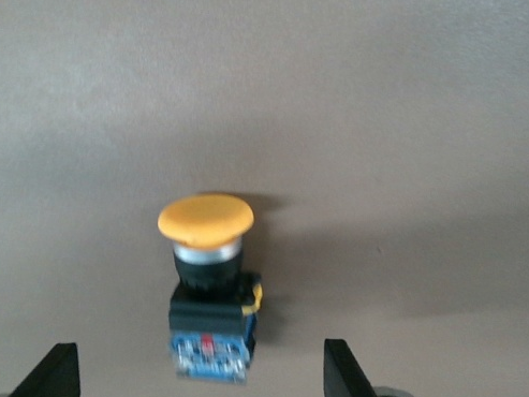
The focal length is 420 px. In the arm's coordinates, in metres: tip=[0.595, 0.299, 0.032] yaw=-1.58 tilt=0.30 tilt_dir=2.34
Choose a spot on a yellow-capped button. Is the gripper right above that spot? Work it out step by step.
Yellow-capped button: pixel (208, 285)
Spot straight below the gripper: (211, 332)
Offset right in the image ≈ -0.001 m
Offset up in the image ≈ 0.021 m
Image right, in the arm's axes = (cos(yaw), sin(yaw)) = (cos(-1.58), sin(-1.58)) = (-0.009, -1.000)
Image up, in the arm's axes = (-sin(yaw), cos(yaw)) = (1.000, -0.009)
Move = offset right * image right + offset up * image up = -0.001 * (-0.009, -1.000) + 0.021 * (1.000, -0.009) = (0.021, 0.001) m
Goal = tip + move = (0.595, 0.299) + (0.021, 0.001) = (0.616, 0.300) m
Length of the move = sqrt(0.021^2 + 0.001^2) = 0.021 m
Lined up (within 0.02 m)? 0.021 >= 0.02, so no
